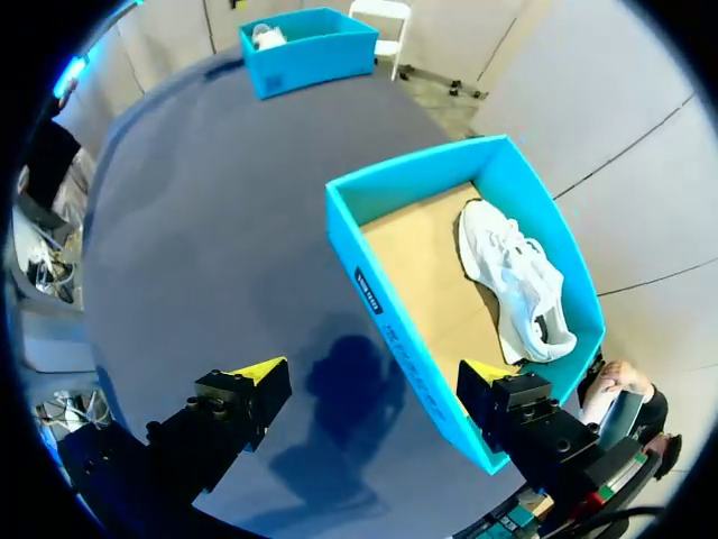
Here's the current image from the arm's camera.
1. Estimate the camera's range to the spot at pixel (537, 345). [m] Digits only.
0.269
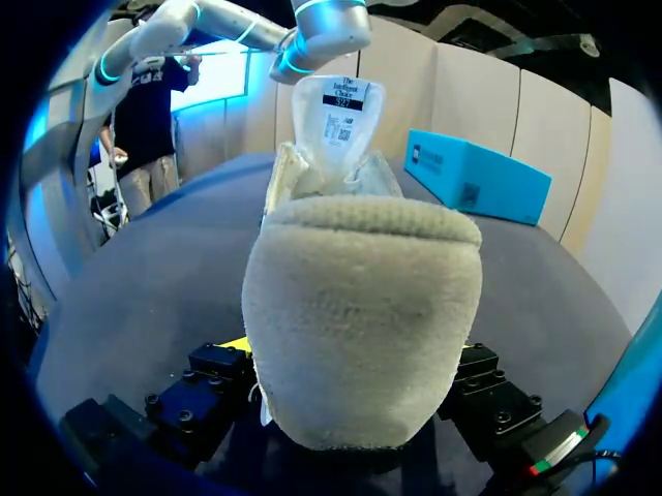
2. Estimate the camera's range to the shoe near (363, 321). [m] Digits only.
0.053
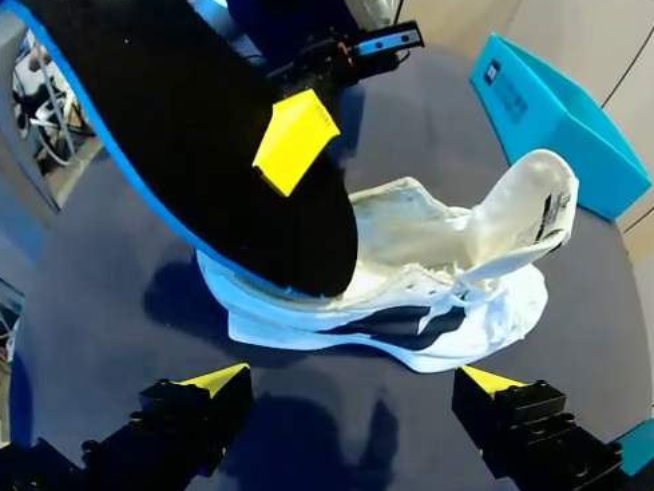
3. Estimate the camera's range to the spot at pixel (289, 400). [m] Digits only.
0.190
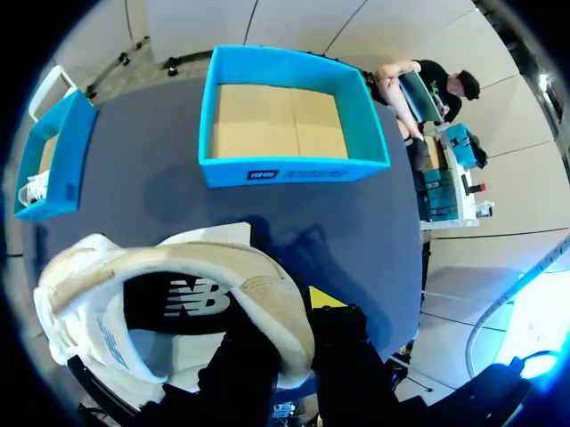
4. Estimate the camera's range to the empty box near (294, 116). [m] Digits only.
0.442
